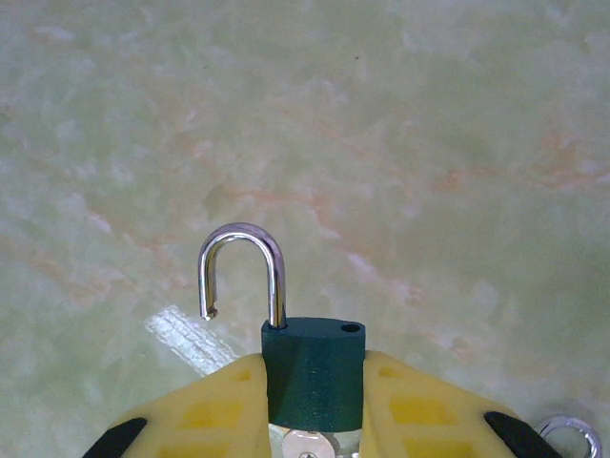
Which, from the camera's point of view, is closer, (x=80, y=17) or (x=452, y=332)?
(x=452, y=332)

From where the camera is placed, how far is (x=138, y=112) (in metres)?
0.214

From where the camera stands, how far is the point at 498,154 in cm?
17.4

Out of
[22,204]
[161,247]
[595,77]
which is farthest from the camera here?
[22,204]

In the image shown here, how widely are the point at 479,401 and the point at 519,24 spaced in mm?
181

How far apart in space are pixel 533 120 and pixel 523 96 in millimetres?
12

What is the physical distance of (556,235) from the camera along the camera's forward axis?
0.548 ft

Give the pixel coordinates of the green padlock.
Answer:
(315, 375)

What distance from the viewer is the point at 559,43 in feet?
0.558

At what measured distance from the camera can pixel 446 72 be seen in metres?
0.180

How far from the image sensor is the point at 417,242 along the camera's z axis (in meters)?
0.180

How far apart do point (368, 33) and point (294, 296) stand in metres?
0.139

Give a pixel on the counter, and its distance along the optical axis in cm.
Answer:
[457,114], 17.8 cm

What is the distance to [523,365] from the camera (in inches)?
6.60

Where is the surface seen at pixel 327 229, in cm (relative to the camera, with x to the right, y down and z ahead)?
(1.0, 0.0, 18.9)

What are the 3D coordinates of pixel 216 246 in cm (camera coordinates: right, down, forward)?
(-2.2, 0.4, 8.9)

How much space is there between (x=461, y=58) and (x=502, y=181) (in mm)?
63

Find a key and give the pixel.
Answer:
[305,445]

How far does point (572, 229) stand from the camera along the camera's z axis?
0.166m

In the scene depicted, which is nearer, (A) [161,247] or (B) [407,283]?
(B) [407,283]
